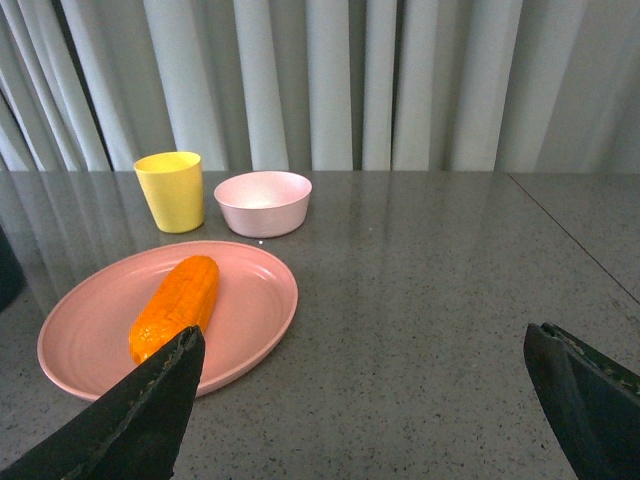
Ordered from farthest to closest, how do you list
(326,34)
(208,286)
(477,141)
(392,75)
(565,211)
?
(477,141)
(392,75)
(326,34)
(565,211)
(208,286)

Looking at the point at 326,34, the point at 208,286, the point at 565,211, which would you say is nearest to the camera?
the point at 208,286

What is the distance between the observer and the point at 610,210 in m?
0.547

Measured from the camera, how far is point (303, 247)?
46.6 cm

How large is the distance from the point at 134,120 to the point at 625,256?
73.9 centimetres

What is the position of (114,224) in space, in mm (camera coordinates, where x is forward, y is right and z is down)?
(526, -273, -27)

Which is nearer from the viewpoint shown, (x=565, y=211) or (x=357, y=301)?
(x=357, y=301)

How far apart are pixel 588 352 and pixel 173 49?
2.159 feet

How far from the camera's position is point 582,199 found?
57.8cm

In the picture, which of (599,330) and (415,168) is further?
(415,168)

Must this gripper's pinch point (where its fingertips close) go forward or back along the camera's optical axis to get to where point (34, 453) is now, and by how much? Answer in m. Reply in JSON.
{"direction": "back", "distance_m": 0.040}

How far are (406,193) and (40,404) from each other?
0.500 metres

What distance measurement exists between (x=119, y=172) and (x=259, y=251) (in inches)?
17.23

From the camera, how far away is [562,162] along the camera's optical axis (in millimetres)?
704

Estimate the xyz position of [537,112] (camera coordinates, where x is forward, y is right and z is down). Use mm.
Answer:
(645, 354, -216)

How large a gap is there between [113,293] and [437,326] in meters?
0.299

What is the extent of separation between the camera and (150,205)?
0.480 meters

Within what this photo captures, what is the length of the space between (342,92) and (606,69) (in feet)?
1.365

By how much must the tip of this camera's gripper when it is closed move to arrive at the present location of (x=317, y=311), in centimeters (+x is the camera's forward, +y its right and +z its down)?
(26.4, -1.1, 3.8)

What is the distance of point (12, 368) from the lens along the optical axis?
12.16 inches

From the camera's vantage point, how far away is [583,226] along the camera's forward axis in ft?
1.661

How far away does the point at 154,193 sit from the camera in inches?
18.16

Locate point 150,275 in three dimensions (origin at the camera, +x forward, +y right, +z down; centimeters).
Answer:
(40.1, -17.2, 3.1)

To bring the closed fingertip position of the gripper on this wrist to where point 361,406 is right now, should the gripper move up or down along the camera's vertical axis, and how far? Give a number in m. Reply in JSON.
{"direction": "down", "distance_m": 0.089}

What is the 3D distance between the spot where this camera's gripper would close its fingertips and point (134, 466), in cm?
5.4

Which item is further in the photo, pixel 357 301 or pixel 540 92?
pixel 540 92

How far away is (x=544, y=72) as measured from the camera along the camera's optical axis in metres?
0.610
